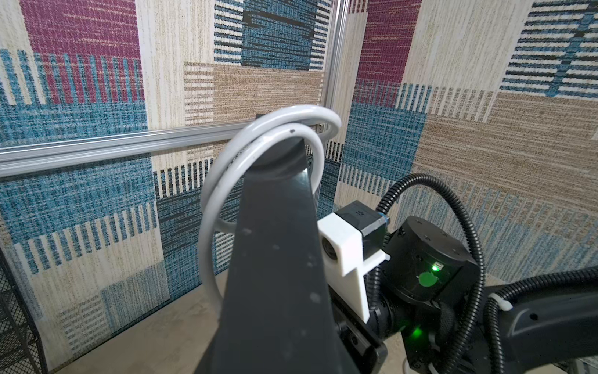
Depth comparison of point <522, 155> and point <362, 6>: the farther is point <362, 6>.
Depth comparison of point <460, 56> and point <404, 208>: the farther is point <404, 208>.
The distance between the lens and point <46, 309> is 0.359 m.
The z-distance from the camera to point <69, 224> is 0.357 m.
From where the picture was taken, point <26, 268> is about 0.324 m away.
As the crow flies, point <69, 224> to point <26, 268> is 0.075 m.
